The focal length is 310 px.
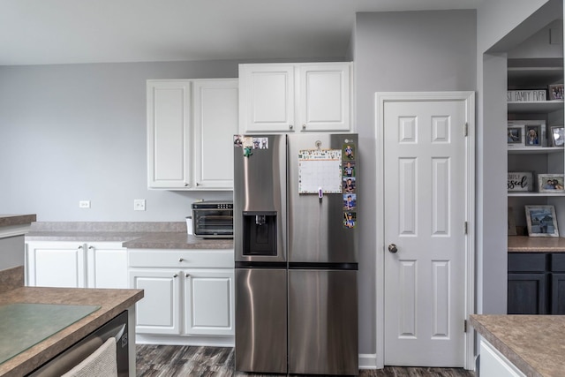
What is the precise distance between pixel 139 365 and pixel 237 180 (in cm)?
162

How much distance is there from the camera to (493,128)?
86.2 inches

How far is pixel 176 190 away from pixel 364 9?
221cm

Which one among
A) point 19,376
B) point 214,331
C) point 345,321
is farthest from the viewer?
point 214,331

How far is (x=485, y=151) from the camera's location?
220 cm

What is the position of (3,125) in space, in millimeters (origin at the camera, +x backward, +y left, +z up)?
(-3367, 2995, 672)

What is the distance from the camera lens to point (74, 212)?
3322 millimetres

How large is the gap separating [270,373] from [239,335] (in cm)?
35

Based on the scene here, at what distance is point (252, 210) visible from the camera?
7.28 feet

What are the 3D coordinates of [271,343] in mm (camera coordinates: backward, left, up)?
(-2221, 78, -1098)

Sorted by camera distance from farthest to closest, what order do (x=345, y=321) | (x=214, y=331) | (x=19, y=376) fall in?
(x=214, y=331) → (x=345, y=321) → (x=19, y=376)

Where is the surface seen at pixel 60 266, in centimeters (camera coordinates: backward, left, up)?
(-288, 204, -71)

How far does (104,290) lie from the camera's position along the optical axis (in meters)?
1.38

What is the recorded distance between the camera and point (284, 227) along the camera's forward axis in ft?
7.23

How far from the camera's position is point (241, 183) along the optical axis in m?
2.23

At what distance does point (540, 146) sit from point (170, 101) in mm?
3205

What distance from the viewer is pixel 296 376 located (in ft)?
7.36

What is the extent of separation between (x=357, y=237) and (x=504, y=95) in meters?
1.43

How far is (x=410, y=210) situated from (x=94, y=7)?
2727mm

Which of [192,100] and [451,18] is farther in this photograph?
[192,100]

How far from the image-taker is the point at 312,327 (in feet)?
7.20

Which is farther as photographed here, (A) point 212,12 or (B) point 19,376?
(A) point 212,12

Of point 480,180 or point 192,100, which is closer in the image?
point 480,180
